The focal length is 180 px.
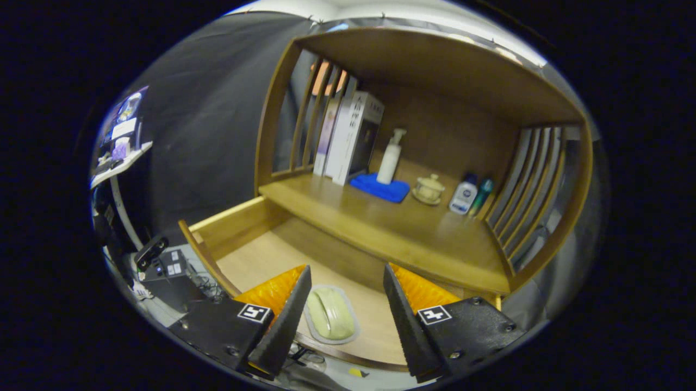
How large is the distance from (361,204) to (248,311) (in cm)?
31.5

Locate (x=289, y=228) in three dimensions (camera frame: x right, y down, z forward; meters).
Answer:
(-0.155, 0.086, 0.400)

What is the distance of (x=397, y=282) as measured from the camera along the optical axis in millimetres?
111

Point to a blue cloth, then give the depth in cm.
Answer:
(381, 189), 41.7 cm

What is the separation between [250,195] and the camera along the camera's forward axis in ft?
3.737

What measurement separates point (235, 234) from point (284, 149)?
3.213ft

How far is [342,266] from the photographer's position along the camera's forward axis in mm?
325

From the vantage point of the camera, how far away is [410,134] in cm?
46.7

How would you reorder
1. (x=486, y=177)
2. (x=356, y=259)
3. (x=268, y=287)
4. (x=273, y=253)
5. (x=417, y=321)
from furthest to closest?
1. (x=486, y=177)
2. (x=356, y=259)
3. (x=273, y=253)
4. (x=268, y=287)
5. (x=417, y=321)

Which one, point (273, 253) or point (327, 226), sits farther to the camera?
point (273, 253)

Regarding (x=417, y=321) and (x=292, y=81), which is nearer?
(x=417, y=321)

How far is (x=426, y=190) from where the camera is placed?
1.432 ft

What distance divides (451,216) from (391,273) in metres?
0.350

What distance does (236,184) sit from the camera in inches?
41.68

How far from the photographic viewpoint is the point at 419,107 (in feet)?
1.381

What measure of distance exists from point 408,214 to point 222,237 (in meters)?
0.378

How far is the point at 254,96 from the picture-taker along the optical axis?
764 millimetres

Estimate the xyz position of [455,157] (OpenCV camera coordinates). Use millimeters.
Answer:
(299, -136, 432)

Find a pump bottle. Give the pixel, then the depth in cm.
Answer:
(390, 157), 47.1 cm

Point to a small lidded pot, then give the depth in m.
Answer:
(429, 189), 0.430 m
